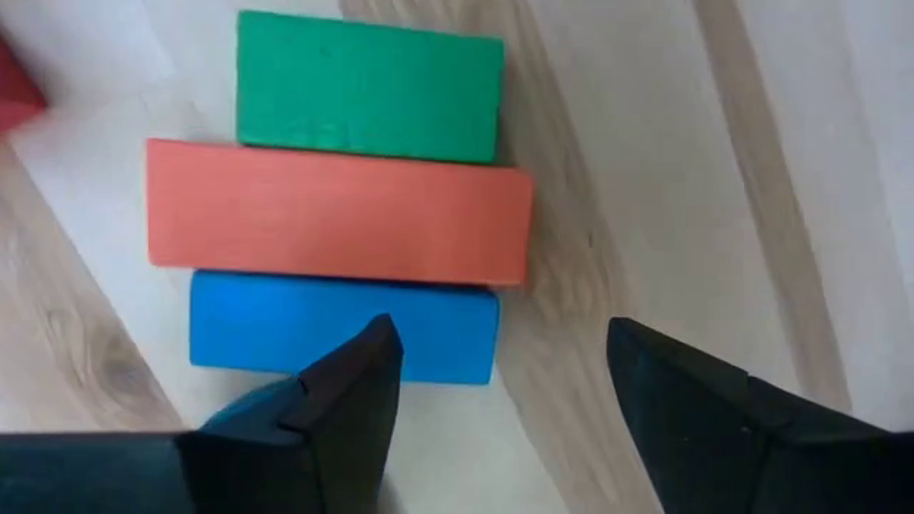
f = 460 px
- estimated depth of the orange bar at (272, 212): 10.8 centimeters
- the orange bar at (272, 212) maximum length: 8.9 centimeters
- the orange bar at (272, 212) breadth: 2.9 centimeters
